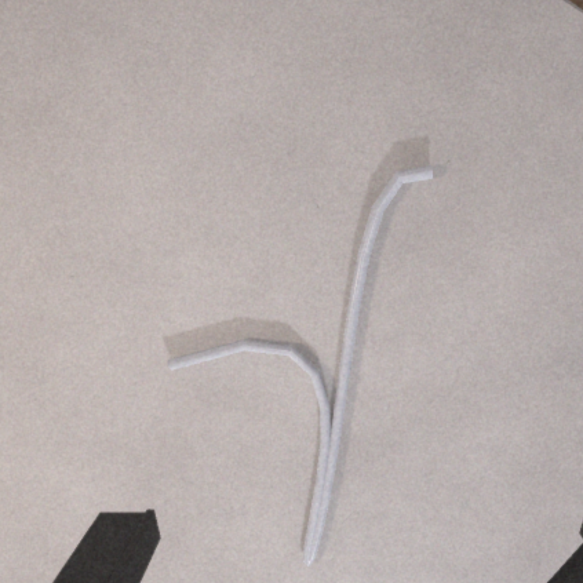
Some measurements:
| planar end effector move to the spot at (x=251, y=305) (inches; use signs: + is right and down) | [-1.9, -0.8] |
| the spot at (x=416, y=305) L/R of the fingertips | right |
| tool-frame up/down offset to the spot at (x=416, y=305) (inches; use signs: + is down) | -0.8 |
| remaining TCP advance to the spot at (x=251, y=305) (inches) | 4.6 |
